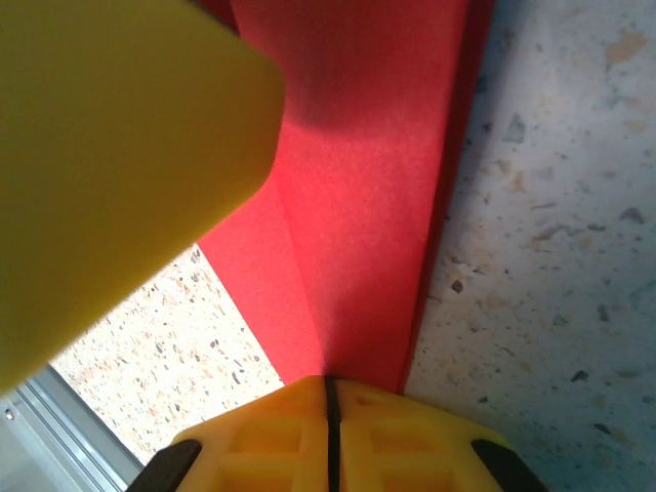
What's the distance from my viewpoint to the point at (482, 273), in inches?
It's about 2.5 in away.
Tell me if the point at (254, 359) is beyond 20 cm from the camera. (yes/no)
no
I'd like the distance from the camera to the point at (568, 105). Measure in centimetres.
The camera is 4.9 cm from the point at (568, 105).
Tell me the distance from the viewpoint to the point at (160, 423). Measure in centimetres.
The depth is 16.1 cm.
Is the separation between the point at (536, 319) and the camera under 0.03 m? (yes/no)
no
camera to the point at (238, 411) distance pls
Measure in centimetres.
About 7.3 cm from the camera.
